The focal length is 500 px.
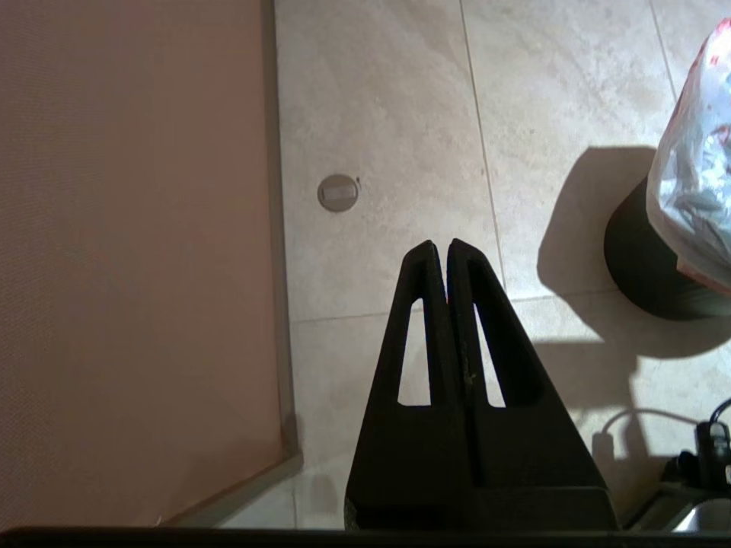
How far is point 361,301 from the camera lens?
68.7 cm

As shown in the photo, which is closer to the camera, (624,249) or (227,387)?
(227,387)

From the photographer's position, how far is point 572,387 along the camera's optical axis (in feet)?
2.105

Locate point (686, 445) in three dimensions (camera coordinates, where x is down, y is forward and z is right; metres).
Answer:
(0.227, 0.617, 0.423)

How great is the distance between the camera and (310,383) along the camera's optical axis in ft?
2.168

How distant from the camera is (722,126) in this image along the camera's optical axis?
403 millimetres

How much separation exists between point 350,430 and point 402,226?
0.293m

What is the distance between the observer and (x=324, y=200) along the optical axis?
72.7cm

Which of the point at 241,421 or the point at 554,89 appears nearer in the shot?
the point at 241,421

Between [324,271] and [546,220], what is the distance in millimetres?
330

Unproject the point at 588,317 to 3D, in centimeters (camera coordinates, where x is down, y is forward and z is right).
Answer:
(6.1, 66.2, 30.7)

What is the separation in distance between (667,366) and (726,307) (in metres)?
0.132

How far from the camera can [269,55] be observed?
75.4cm

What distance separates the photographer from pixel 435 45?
0.794m

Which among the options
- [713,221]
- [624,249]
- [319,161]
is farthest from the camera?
[319,161]

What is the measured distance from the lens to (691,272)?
1.434ft

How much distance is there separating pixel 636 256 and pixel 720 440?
0.248m

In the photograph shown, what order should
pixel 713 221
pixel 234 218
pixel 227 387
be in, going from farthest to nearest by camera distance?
pixel 234 218 → pixel 227 387 → pixel 713 221

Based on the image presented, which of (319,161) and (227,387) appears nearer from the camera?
(227,387)

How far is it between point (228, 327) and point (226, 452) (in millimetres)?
115

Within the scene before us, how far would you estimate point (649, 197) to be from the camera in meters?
0.427

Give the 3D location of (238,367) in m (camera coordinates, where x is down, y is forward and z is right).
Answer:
(0.093, 0.493, -0.127)

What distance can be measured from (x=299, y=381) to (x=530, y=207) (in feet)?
1.349
